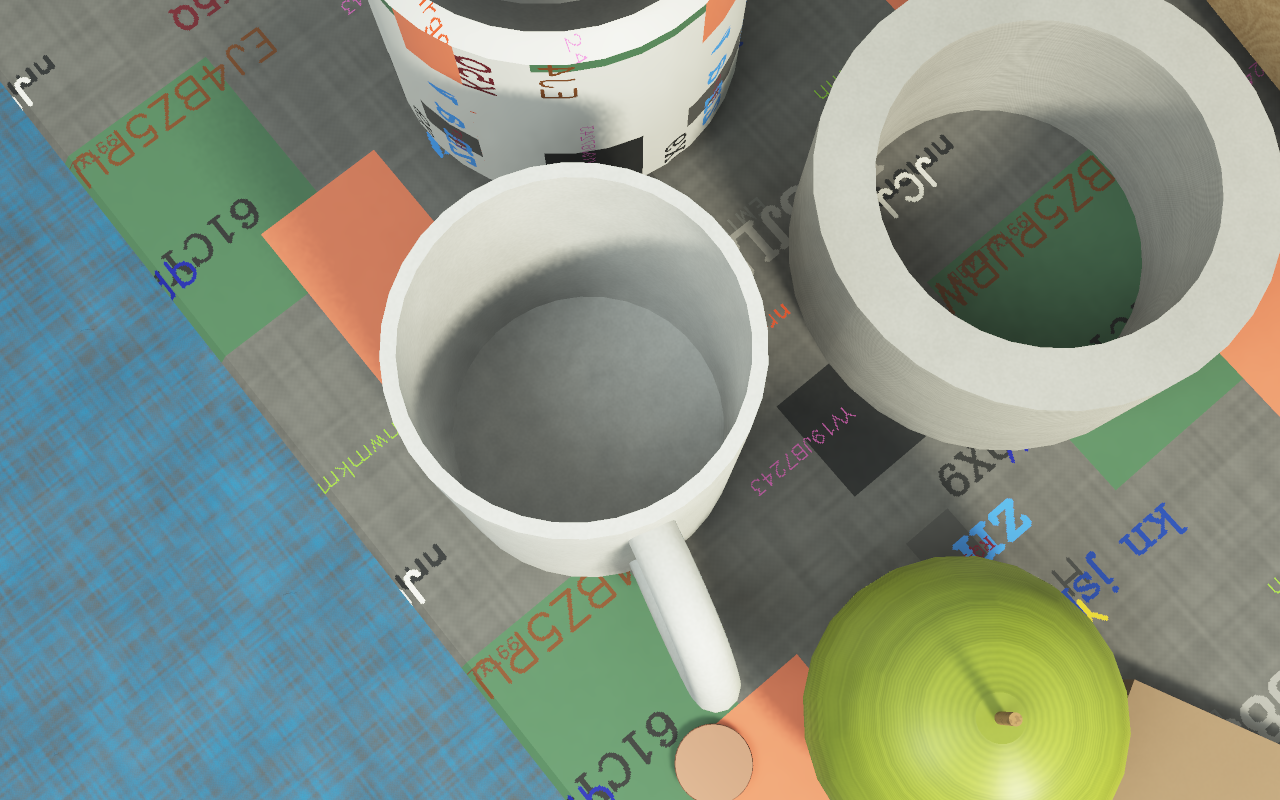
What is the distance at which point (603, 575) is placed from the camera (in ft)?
1.052

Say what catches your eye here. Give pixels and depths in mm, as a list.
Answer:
- coin (713, 763): 312 mm

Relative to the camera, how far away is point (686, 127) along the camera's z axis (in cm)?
32.6

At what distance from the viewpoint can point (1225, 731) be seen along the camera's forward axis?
12.13 inches

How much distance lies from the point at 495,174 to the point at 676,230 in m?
0.082

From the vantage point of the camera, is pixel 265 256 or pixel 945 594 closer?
pixel 945 594

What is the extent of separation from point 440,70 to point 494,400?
0.082 m

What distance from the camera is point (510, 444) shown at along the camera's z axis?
0.325 m

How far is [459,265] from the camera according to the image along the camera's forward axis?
0.273 meters

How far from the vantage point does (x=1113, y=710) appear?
0.870 feet

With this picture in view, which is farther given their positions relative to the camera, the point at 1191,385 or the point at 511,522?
the point at 1191,385

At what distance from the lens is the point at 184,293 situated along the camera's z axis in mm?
337

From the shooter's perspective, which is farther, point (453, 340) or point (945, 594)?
point (453, 340)

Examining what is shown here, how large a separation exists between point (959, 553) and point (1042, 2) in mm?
129

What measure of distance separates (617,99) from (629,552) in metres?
0.097

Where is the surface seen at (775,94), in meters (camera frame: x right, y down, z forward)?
(0.035, -0.079, 0.349)

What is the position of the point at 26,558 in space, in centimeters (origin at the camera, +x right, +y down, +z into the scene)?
(-47.1, 12.2, 103.2)

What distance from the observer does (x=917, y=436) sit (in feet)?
1.083
